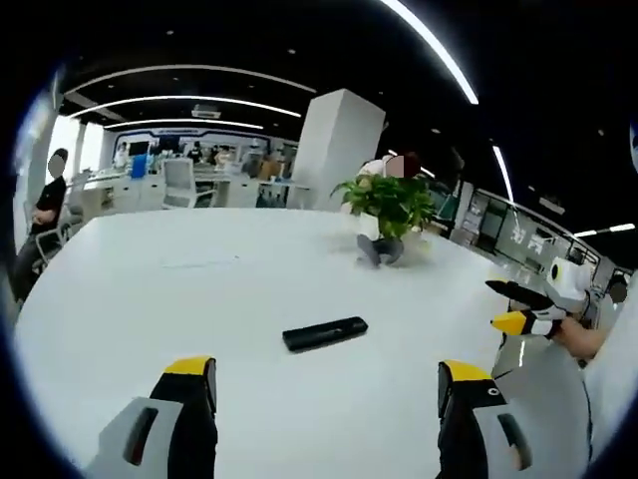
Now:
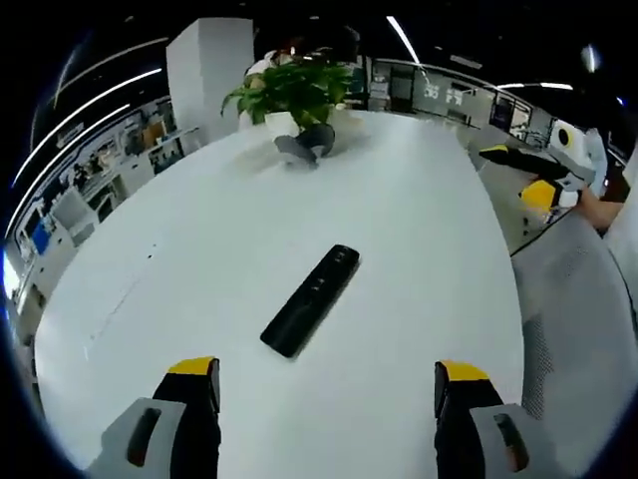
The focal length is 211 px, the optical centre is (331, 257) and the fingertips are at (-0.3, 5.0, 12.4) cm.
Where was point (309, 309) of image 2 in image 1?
[324, 337]
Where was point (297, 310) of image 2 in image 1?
[317, 334]
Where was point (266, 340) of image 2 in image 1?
[286, 336]
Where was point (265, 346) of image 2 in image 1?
[282, 338]
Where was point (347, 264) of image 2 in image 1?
[357, 330]
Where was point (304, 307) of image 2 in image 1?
[319, 334]
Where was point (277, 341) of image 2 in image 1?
[292, 341]
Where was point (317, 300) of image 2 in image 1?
[330, 336]
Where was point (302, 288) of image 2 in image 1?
[324, 326]
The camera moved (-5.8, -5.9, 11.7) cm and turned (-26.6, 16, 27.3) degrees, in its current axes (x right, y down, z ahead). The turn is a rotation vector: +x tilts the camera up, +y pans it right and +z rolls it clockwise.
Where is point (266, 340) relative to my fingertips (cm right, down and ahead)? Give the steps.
Match in image 1: (286, 336)
Lens distortion: small
Without the rotation = (286, 336) rotated by (26.6, -16, -27.3) degrees = (247, 265)
Shift in y = 265 - 340 = -75 px
Pixels from centre = 265 - 257 = 8 px
Depth = (focal length * move down - pixels from centre * move ahead) / shift = (211 * (-5.9) - 8 * 11.7) / (-75) = (-1244.9 - 93.6) / (-75) = -1338.5 / (-75) = 17.8 cm
Right of the camera ~ -5.9 cm
Down from the camera ~ 7.6 cm
From the fingertips = (right, down, depth) - fingertips = (-5.9, 7.6, 17.8) - (-0.3, 5.0, 12.4) = (-5.6, 2.6, 5.4) cm
Would closing now pinch that exact spot? no
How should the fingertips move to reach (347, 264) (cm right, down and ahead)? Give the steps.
Match in image 1: (357, 330)
Lens distortion: too large to triangulate
Depth ~ 24.7 cm
Right of the camera = (x - centre x) * depth / focal length = (347 - 331) * 24.7 / 211 = 1.9 cm
Down from the camera = (y - centre y) * depth / focal length = (264 - 257) * 24.7 / 211 = 0.8 cm
From the fingertips = (right, down, depth) - fingertips = (1.9, 0.8, 24.7) - (-0.3, 5.0, 12.4) = (2.2, -4.2, 12.3) cm
Would closing now pinch that exact spot? no
